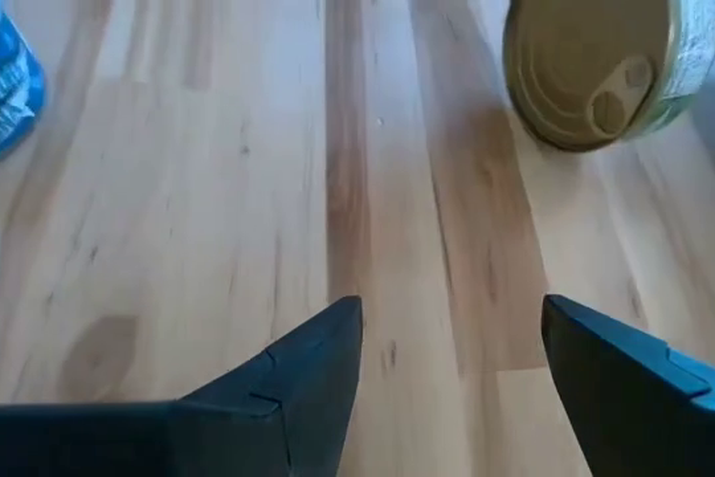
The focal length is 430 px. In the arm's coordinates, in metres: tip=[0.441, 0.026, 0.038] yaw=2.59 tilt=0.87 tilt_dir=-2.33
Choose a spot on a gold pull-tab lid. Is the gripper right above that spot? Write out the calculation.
Gold pull-tab lid: at (605, 69)
Spot straight below the gripper: (416, 353)
Gap right in the image ≈ 0.063 m
Gap up in the image ≈ 0.101 m
Image right, in the arm's axes = (cos(yaw), sin(yaw)) = (cos(2.59), sin(2.59)) = (-0.852, 0.524)
Image up, in the arm's axes = (-sin(yaw), cos(yaw)) = (-0.524, -0.852)
Move = gap right * image right + gap up * image up = 0.063 * (-0.852, 0.524) + 0.101 * (-0.524, -0.852) = (-0.107, -0.053) m
New position = tip + move = (0.441, 0.026) + (-0.107, -0.053) = (0.334, -0.027) m
Distance to move = sqrt((-0.107)^2 + (-0.053)^2) = 0.119 m
Lined up (within 0.02 m)? 0.119 >= 0.02, so no
